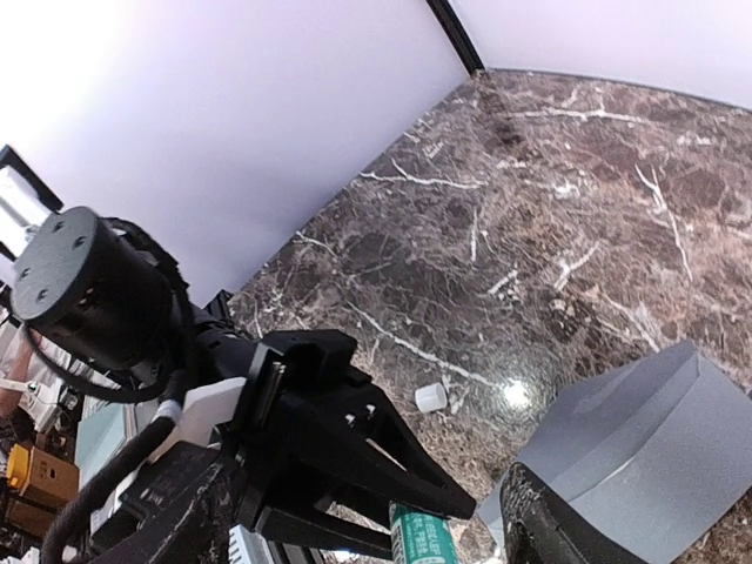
distance left right from fingers to the small white cap at pixel 429,396?
a: right by 57 mm
b: left by 57 mm
a: right by 57 mm
In the approach direction, what's the distance between the fingertips and the small white cap at pixel 429,396?
a: 133 mm
b: 211 mm
b: 211 mm
What is the separation between the fingertips and the green-and-white glue stick at pixel 421,537?
a: 126 mm
b: 50 mm
c: 80 mm
b: 50 mm
